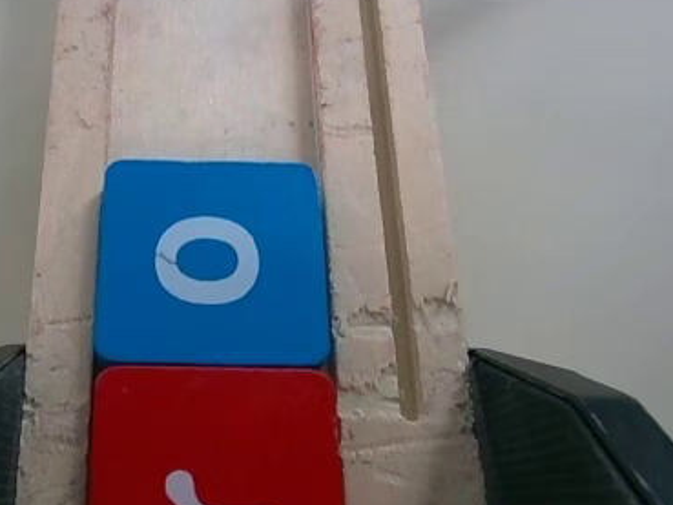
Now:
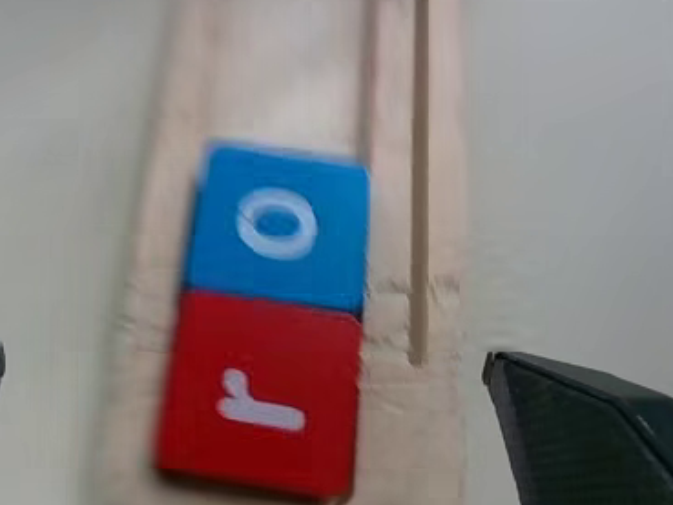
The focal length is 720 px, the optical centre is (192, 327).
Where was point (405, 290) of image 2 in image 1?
moved
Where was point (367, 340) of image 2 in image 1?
moved
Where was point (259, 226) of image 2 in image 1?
moved
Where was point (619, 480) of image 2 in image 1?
on the gripper
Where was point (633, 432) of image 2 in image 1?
on the gripper
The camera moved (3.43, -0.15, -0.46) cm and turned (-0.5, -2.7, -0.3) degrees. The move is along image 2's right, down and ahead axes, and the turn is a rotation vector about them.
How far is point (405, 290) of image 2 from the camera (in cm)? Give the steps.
Match in image 1: it moved, so can't triangulate
Estimated depth ≈ 14.6 cm
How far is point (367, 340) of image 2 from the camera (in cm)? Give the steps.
Match in image 1: it moved, so can't triangulate
Estimated depth ≈ 14.1 cm
